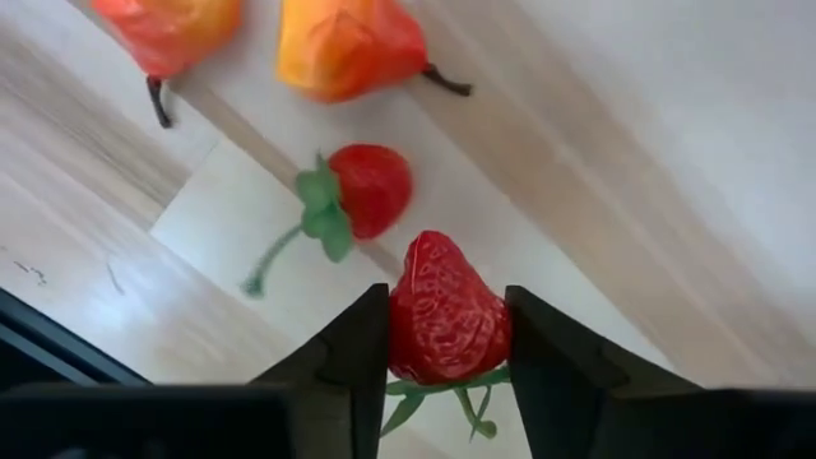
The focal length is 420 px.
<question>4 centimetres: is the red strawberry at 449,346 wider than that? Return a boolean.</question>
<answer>False</answer>
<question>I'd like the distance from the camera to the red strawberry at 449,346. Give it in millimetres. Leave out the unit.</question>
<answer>88</answer>
